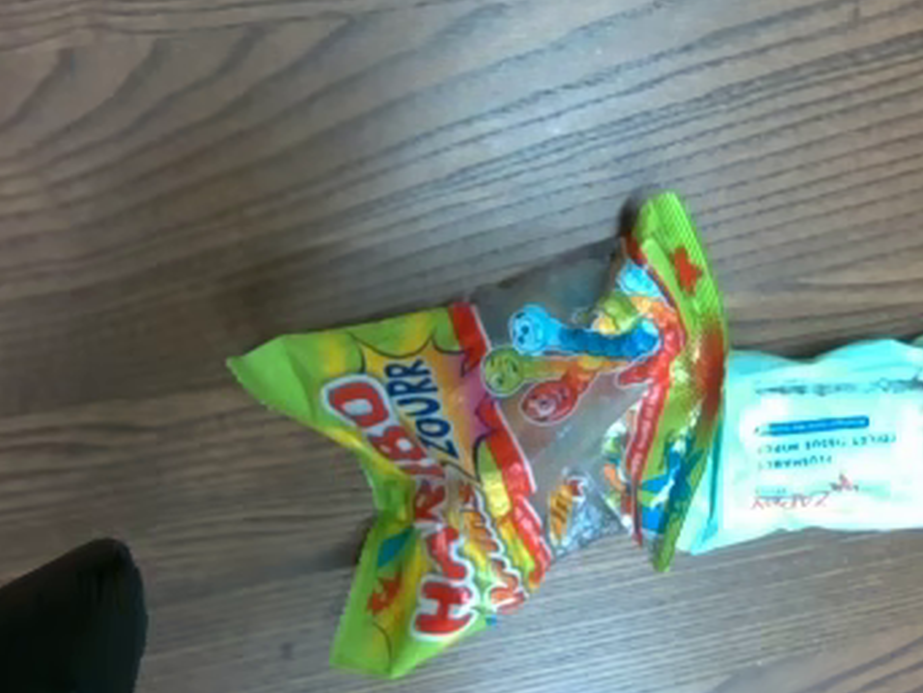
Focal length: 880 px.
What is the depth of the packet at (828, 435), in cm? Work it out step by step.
Real span ≈ 6.5 cm
Opposite edges: (824, 356), (834, 526)
Span in pixels = √((834 − 824)² + (526 − 356)²) = 170 px
Depth = focal length × real span ÷ span in pixels = 880 × 6.5 ÷ 170 = 33.6 cm
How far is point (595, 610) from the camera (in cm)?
35.5
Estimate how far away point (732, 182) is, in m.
0.34
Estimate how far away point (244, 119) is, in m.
0.31
